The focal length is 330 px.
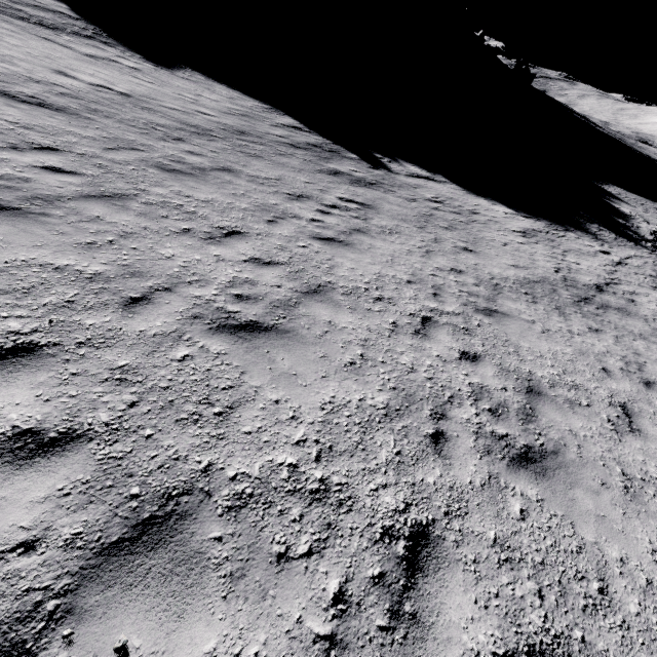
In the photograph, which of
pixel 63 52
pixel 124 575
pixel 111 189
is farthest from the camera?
pixel 63 52

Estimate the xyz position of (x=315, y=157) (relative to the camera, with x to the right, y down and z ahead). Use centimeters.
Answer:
(-55, -737, 1416)

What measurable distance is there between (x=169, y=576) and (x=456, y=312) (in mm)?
6552

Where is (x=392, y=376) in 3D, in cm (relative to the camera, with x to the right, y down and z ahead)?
(92, 68, 471)

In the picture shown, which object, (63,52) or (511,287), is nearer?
(511,287)

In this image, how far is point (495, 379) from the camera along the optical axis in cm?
557

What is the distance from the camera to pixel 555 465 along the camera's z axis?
4.40 meters

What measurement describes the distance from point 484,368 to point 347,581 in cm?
428

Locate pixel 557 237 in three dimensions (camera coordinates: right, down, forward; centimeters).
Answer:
(1113, -441, 1593)

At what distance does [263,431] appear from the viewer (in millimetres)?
3324

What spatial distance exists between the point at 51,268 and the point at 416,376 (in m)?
5.03

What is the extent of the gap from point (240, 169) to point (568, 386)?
9.87 meters

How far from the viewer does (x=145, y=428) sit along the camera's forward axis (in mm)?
2949

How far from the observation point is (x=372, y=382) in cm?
446

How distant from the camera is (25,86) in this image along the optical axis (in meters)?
8.95

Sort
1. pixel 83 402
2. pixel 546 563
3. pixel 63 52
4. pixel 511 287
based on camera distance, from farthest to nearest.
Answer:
pixel 63 52 → pixel 511 287 → pixel 546 563 → pixel 83 402

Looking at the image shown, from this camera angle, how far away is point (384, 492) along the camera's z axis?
3256 mm

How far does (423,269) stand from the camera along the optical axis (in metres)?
8.46

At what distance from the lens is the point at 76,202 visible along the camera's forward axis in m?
5.42

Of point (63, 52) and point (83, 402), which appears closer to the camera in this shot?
point (83, 402)

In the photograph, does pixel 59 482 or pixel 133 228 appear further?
pixel 133 228

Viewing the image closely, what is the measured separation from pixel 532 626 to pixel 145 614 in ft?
9.91

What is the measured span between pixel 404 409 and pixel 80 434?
3427mm
